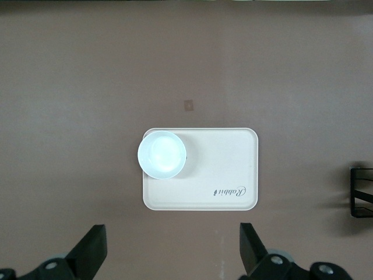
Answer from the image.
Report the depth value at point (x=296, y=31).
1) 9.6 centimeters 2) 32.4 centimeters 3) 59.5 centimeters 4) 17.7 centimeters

3

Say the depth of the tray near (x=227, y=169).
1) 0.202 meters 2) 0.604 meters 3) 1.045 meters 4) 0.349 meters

2

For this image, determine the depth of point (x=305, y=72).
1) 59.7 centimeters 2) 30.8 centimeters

1

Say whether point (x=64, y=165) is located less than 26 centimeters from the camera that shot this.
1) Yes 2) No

2

